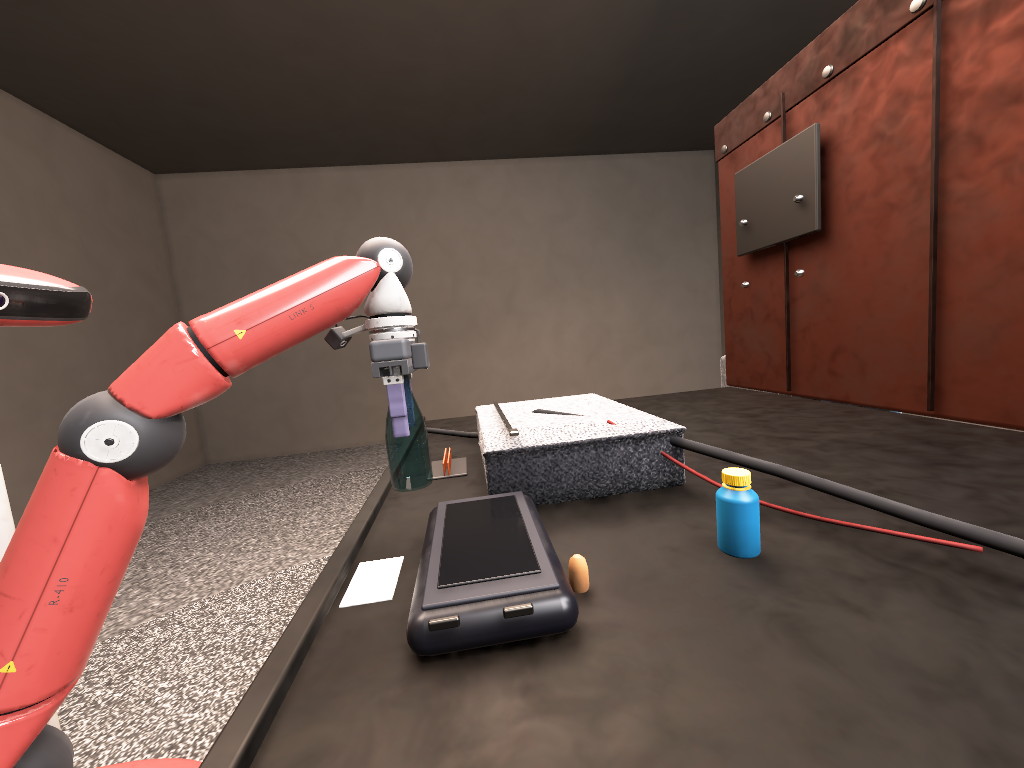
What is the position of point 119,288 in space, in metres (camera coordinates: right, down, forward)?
(-3.383, -0.823, 3.479)

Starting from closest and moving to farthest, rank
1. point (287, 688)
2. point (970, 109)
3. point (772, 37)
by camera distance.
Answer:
point (287, 688) < point (970, 109) < point (772, 37)

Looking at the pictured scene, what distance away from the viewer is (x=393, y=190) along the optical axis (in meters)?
4.324

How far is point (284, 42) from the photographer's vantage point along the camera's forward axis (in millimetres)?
2530

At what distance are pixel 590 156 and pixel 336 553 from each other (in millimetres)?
5017

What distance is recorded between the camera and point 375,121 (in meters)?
3.483

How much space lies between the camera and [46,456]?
8.998 ft

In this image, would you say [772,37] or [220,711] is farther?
[772,37]

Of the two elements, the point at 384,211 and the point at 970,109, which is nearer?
the point at 970,109

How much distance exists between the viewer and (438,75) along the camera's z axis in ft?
9.743

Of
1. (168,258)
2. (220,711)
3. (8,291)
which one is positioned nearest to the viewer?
(8,291)

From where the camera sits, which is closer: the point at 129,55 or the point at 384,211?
the point at 129,55

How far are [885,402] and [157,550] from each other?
11.264 feet

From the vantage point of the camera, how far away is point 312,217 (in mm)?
4254

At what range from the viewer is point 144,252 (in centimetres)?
380.3

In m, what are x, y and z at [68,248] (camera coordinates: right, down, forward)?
(-3.357, -1.026, 3.056)

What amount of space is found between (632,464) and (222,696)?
1.527 m

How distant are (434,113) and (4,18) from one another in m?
2.460

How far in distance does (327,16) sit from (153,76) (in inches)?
54.18

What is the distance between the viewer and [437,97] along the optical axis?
3.229 metres

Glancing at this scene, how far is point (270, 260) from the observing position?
13.925ft

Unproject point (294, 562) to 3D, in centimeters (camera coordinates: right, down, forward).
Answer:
(-110.9, 91.0, 205.9)

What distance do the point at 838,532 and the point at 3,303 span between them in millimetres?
1034
